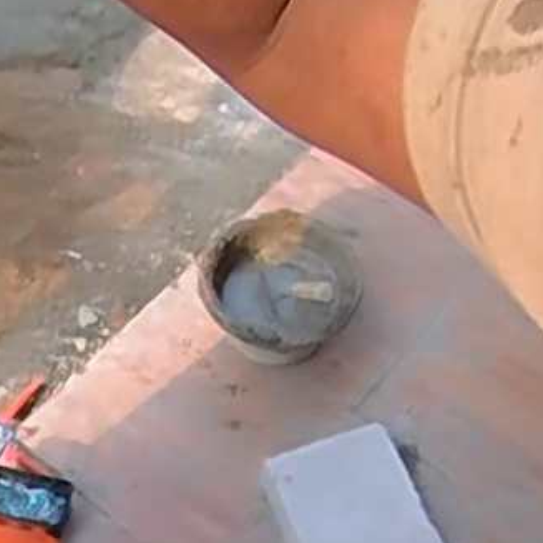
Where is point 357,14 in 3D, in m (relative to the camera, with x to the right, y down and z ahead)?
(0.023, -0.068, 0.284)

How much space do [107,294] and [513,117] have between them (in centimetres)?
160.3

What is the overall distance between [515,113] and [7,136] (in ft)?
5.84

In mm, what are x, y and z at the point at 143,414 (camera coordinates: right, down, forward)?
(-202, 227, 1616)

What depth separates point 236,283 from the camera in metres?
1.70

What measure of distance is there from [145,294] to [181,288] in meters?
0.08

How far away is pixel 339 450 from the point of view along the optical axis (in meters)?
1.57

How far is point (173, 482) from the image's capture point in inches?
61.67

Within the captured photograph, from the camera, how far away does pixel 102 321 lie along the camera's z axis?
1.78m

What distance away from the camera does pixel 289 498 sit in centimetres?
151.4

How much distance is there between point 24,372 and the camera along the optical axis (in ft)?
5.57

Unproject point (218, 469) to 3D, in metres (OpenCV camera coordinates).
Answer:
(-0.083, 0.310, 1.597)

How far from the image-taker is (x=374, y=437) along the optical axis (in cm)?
161.1

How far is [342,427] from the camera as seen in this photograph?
1668mm

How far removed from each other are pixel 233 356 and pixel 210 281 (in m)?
0.15
